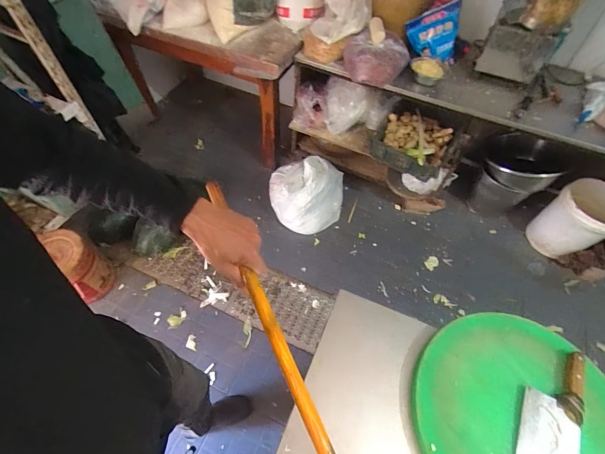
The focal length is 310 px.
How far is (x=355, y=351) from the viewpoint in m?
0.720

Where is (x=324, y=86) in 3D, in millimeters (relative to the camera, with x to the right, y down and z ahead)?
(103, -670, 1489)

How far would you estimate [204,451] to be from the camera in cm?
122.4

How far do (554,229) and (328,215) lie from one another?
3.797 feet

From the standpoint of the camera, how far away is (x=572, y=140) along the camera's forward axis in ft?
4.233

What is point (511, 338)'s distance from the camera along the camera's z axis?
681mm

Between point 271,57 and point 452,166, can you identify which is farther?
point 452,166

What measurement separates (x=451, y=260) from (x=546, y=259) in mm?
526

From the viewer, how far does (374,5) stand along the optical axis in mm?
1347

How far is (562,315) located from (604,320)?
0.658ft

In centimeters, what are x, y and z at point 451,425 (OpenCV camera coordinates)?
(28.8, 38.4, 60.3)

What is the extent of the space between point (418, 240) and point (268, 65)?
121.3 cm

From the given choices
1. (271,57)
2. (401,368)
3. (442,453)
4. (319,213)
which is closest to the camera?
(442,453)

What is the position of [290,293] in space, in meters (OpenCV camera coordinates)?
(-0.061, 0.341, 1.614)

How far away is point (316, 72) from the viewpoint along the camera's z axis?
1479mm

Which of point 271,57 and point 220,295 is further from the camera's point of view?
point 220,295

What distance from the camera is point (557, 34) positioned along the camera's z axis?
3.897 feet

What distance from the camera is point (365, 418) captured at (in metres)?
0.648

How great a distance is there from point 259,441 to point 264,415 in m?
0.090

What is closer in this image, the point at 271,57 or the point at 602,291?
the point at 271,57

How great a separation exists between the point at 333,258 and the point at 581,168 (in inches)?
50.59

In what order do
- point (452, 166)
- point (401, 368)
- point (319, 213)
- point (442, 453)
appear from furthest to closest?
point (319, 213), point (452, 166), point (401, 368), point (442, 453)

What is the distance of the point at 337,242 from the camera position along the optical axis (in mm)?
1778
